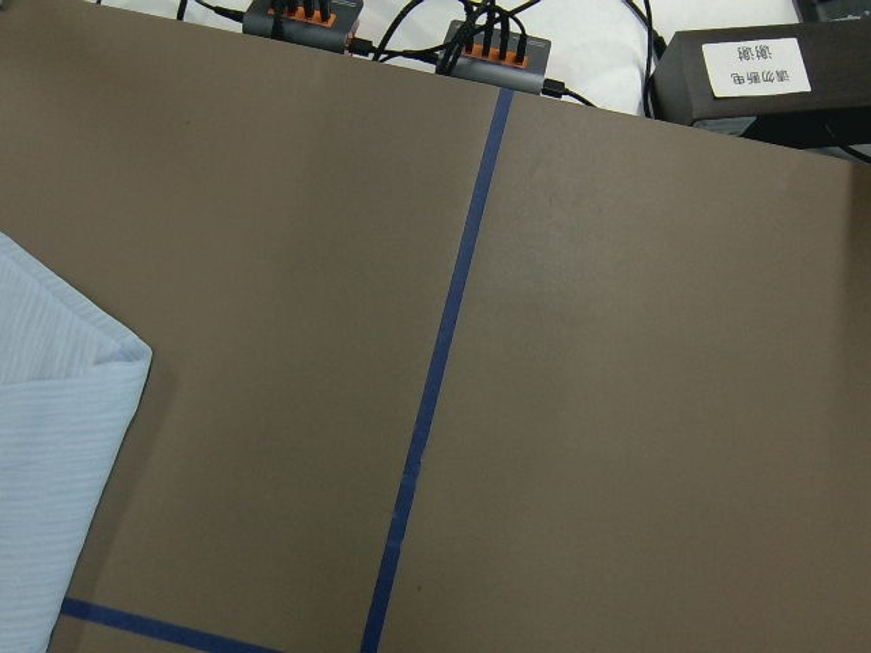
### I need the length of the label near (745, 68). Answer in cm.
roughly 7.8 cm

